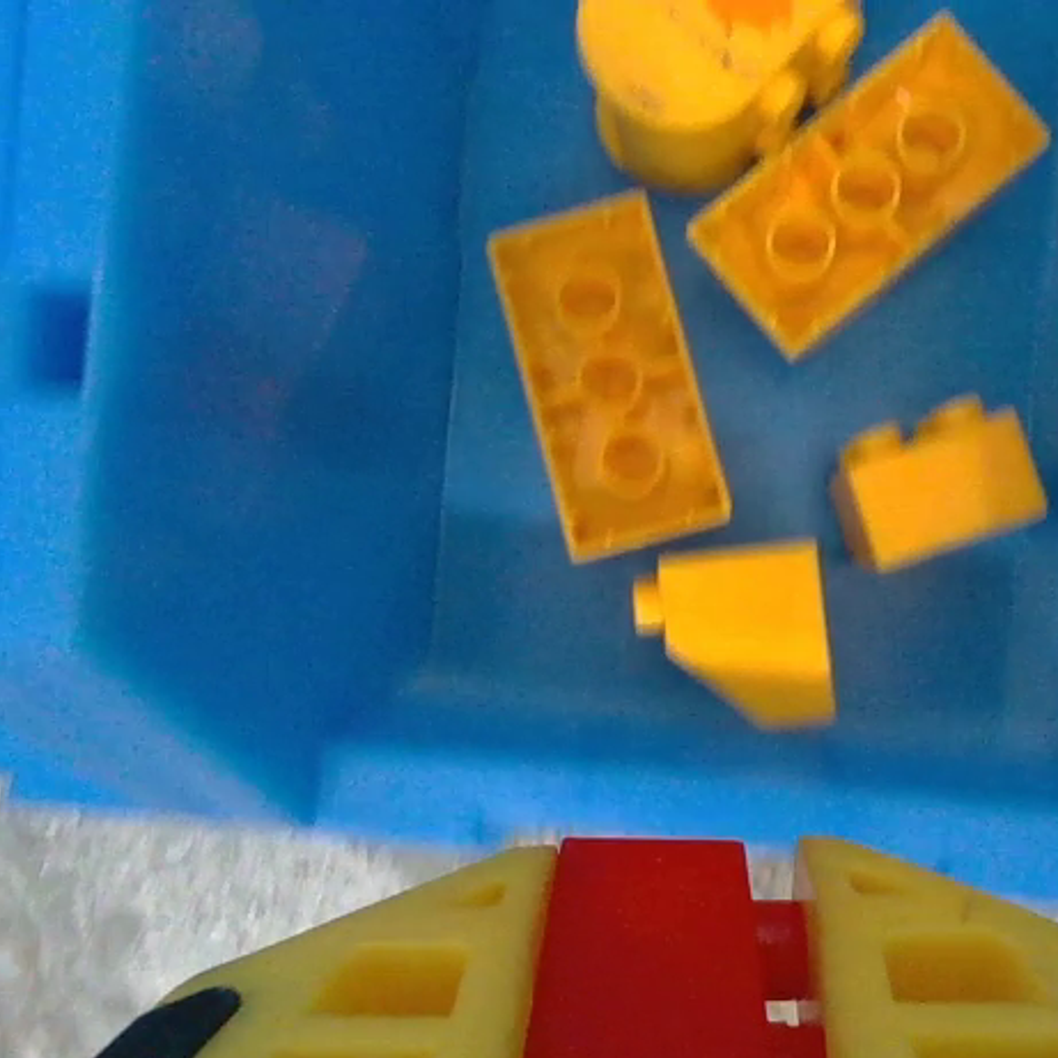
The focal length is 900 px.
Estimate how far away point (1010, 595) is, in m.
0.189
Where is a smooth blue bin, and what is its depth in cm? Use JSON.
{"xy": [251, 574], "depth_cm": 12.1}
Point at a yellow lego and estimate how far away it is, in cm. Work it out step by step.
Pixel: (822, 228)
Edge pixels: (738, 296), (1000, 77)
Size in the image = sqrt((1000 - 738)^2 + (296 - 77)^2) = 341 px
True size ≈ 6.5 cm
Distance from the camera = focal length * true size / size in the image = 900 * 6.5 / 341 = 17.2 cm
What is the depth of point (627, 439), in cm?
17.3
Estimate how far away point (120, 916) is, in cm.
20.2
